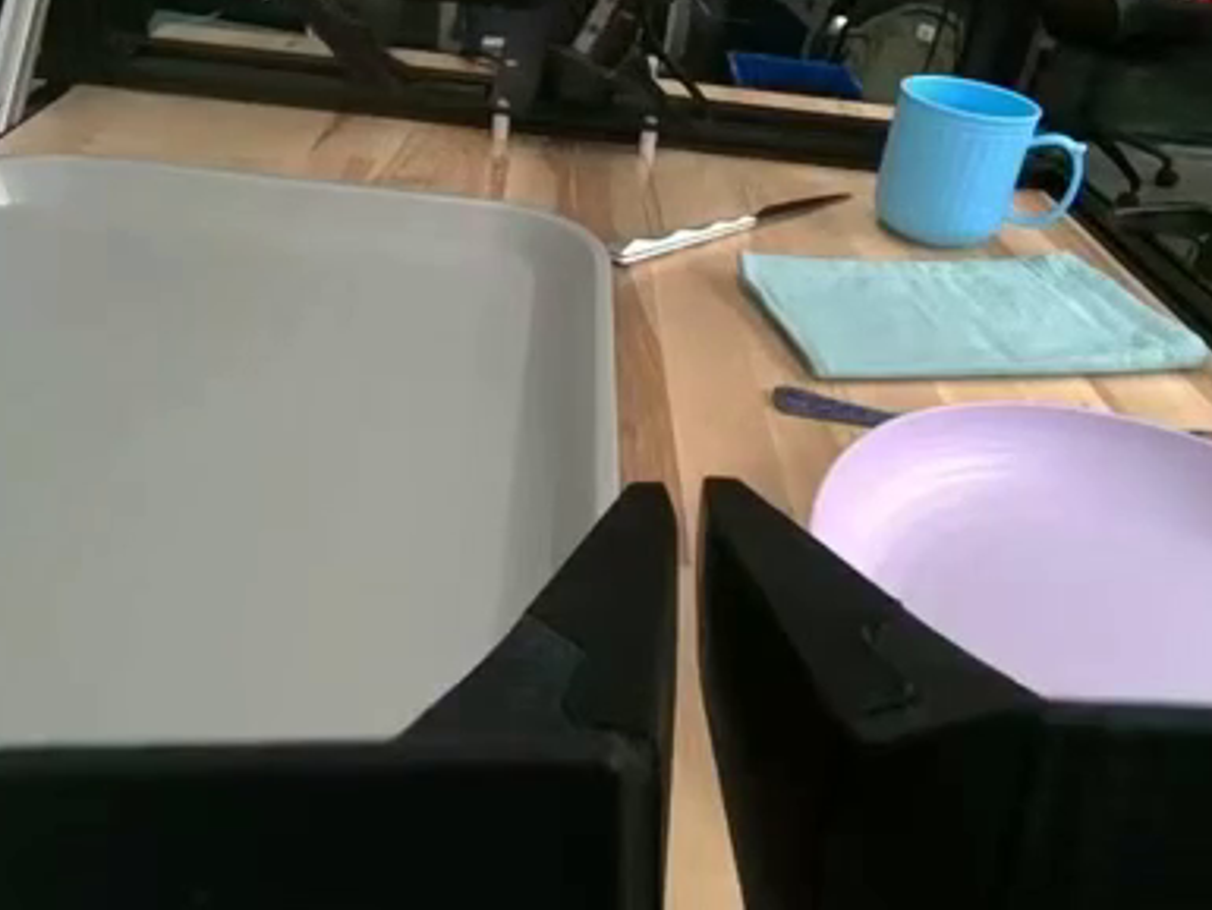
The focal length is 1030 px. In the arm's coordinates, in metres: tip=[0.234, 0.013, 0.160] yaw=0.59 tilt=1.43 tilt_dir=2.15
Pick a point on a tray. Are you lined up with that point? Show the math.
Tray: at (51, 483)
Where the gripper would land if it went straight down: below the picture
Offset right in the picture ≈ -0.185 m
Offset up in the picture ≈ 0.208 m
Picture right, in the arm's axes = (cos(yaw), sin(yaw)) = (cos(0.59), sin(0.59)) = (0.831, 0.556)
Picture up, in the arm's axes = (-sin(yaw), cos(yaw)) = (-0.556, 0.831)
Move = offset right * picture right + offset up * picture up = -0.185 * (0.831, 0.556) + 0.208 * (-0.556, 0.831) = (-0.269, 0.070) m
New position = tip + move = (0.234, 0.013) + (-0.269, 0.070) = (-0.035, 0.083) m
Distance to move = sqrt((-0.269)^2 + 0.070^2) = 0.278 m
Lined up (within 0.02 m)? 0.278 >= 0.02, so no
